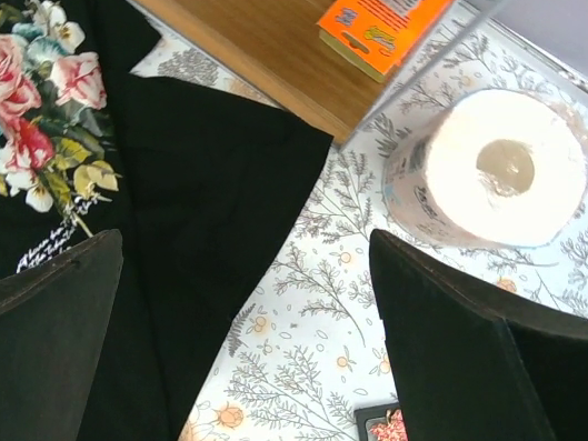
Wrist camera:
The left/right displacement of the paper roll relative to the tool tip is 169 millimetres to the right.
